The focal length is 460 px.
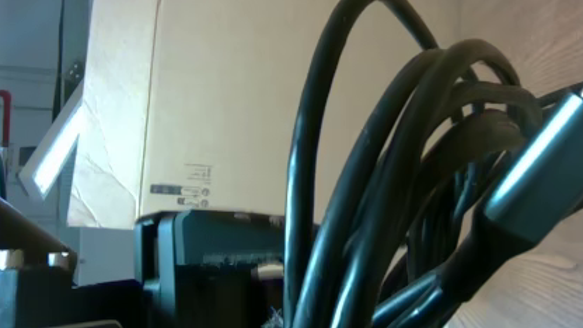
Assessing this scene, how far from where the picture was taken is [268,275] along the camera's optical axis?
0.200 m

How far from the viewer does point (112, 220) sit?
3.361ft

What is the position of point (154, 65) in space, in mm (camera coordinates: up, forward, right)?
(216, 1030, -297)

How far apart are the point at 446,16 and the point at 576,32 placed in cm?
48.8

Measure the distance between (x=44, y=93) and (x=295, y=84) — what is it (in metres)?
3.129

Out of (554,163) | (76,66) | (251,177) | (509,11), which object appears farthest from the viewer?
(76,66)

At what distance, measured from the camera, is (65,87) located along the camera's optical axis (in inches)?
138.38

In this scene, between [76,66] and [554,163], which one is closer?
[554,163]

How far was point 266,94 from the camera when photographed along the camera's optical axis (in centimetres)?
101.0

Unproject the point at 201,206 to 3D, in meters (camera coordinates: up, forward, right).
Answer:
(-0.094, 1.015, -0.196)

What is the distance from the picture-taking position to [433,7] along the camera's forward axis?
0.995 meters

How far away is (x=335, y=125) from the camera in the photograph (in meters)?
0.999

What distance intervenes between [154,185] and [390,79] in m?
0.568

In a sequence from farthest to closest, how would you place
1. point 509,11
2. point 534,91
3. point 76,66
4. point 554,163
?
point 76,66
point 509,11
point 534,91
point 554,163

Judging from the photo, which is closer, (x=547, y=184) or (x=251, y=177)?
(x=547, y=184)

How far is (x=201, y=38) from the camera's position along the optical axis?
102.0 cm

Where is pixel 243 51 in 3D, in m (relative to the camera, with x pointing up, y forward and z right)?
(0.246, 1.013, -0.103)

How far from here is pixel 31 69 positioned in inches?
137.58

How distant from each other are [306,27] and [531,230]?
974 mm

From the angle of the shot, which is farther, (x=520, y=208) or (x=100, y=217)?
(x=100, y=217)

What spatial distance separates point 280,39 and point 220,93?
6.93 inches

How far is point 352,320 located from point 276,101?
955 millimetres

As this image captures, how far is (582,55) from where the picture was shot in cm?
52.2
